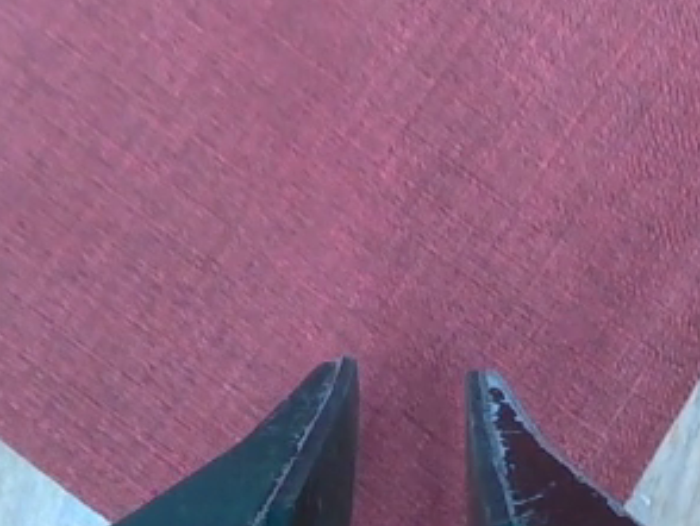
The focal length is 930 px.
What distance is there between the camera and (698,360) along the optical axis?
0.581 ft

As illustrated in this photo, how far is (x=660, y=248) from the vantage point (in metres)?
0.18

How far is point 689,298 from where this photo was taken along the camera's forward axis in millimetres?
177

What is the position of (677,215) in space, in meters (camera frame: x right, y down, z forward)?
(0.064, -0.009, 0.176)

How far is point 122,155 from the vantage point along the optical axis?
18.5 cm

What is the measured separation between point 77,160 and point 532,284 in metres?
0.09

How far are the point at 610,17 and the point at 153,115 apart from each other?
9.1cm

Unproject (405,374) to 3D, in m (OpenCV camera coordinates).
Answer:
(0.011, 0.022, 0.182)

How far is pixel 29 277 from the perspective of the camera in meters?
0.19

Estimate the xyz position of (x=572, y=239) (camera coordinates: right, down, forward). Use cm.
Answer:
(4.4, -0.5, 17.8)

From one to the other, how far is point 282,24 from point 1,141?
59 mm

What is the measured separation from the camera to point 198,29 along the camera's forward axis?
0.599ft

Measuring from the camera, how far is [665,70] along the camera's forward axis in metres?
0.17

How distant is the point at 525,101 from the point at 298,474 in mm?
100

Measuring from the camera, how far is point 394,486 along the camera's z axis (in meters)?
0.18

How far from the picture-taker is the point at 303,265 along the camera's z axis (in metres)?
0.18

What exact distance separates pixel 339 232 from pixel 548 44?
2.15 inches

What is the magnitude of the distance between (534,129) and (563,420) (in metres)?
0.06
